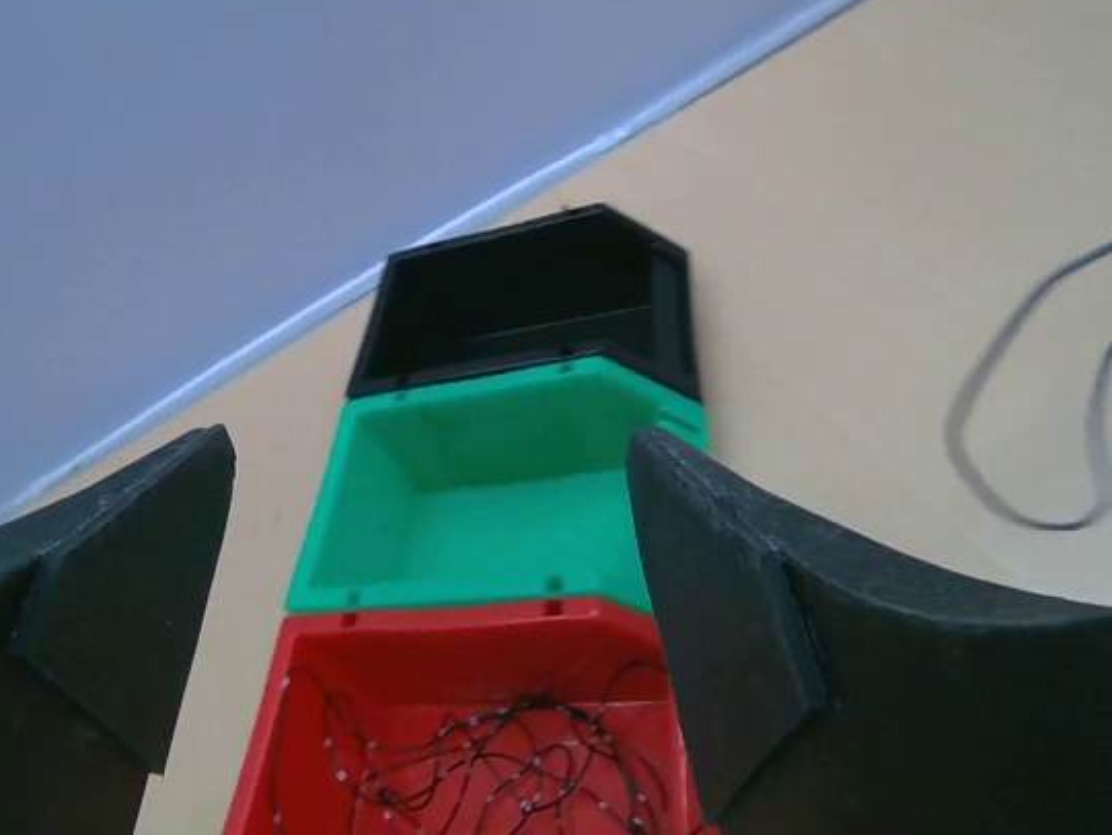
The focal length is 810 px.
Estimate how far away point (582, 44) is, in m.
0.617
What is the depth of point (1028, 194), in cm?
44.8
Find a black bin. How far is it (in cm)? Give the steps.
Position in the image: (570, 284)
Opposite edges: (377, 300), (690, 302)
Span in pixels = sqrt((690 - 377)**2 + (302 - 300)**2) = 313 px
Actual span ~ 18.0 cm
Distance = focal length * actual span / span in pixels = 810 * 18.0 / 313 = 46.6 cm
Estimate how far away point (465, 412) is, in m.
0.408
